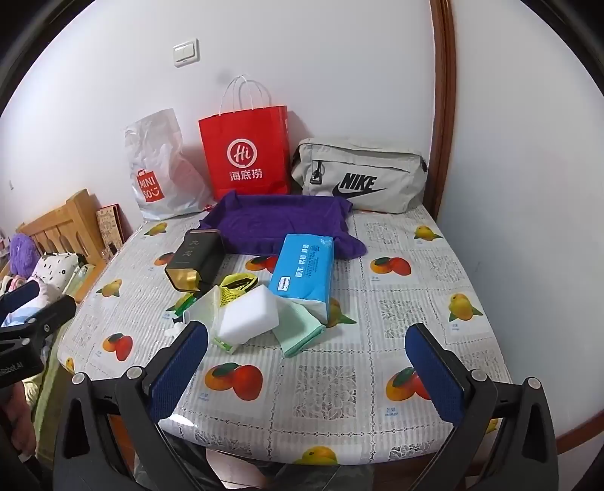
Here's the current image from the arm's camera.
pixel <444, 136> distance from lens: 58.0cm
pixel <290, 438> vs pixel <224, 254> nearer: pixel <290, 438>
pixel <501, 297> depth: 42.1cm
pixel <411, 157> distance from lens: 54.3cm
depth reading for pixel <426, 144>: 64.7cm
